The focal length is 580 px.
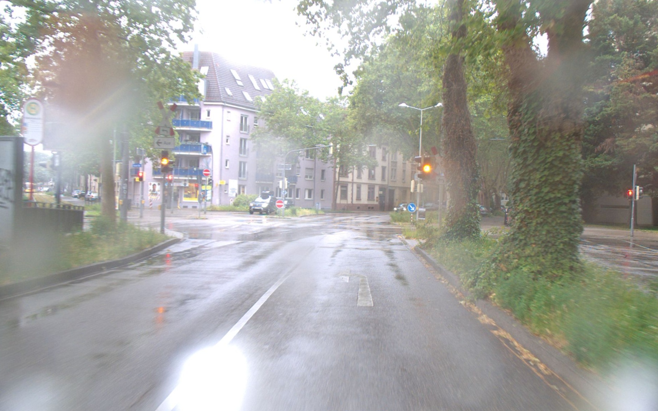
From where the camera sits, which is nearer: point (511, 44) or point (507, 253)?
point (511, 44)

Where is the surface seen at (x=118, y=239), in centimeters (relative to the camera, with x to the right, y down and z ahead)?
(-574, 89, 1596)

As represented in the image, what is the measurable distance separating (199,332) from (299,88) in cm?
6601

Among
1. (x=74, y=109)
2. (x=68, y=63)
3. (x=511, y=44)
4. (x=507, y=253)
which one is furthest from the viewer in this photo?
(x=74, y=109)

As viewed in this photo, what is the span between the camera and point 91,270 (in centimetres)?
1151

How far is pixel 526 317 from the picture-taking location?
22.5 ft

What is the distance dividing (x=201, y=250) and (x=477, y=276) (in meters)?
42.9

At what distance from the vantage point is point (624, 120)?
4375 cm

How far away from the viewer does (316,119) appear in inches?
2794

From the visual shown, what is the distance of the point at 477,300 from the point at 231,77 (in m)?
68.1

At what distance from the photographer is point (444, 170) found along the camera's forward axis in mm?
21699

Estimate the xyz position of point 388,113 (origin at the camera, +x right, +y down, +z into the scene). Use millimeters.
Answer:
(4956, -7358, 48640)

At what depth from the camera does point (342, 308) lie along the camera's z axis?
849 cm

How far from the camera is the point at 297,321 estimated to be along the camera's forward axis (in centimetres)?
754

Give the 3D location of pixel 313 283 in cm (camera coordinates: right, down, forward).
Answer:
(-28, 138, 1084)

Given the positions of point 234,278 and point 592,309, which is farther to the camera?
point 234,278

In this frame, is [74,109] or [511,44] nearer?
[511,44]

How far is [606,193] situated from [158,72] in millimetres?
49737

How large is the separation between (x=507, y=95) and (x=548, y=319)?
4.41m

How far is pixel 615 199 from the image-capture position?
57305 millimetres

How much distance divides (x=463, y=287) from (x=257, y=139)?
58613mm

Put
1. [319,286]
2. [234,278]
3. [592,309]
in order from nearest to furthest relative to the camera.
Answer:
[592,309], [319,286], [234,278]

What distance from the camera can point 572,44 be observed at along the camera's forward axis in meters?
8.41
